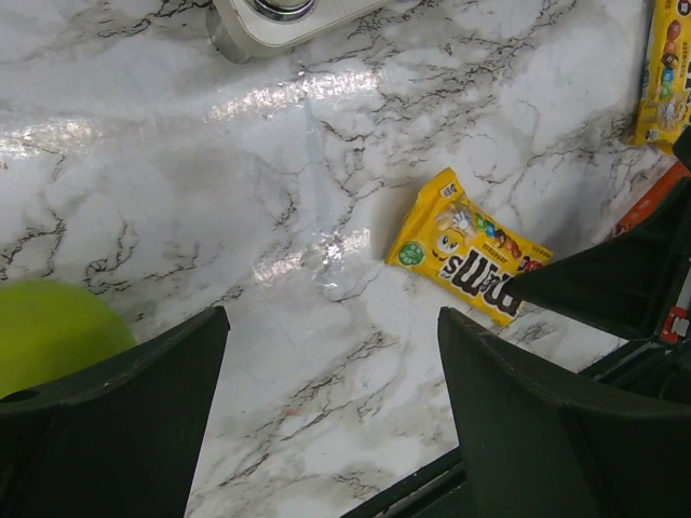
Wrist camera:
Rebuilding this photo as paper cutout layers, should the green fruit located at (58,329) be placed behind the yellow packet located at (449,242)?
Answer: No
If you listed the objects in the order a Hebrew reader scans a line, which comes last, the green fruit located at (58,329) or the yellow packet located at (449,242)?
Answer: The green fruit
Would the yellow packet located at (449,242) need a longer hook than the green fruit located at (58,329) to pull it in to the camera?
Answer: Yes
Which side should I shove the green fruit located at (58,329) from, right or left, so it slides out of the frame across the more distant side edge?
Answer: Left
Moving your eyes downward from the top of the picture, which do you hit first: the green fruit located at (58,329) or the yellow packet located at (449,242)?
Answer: The yellow packet
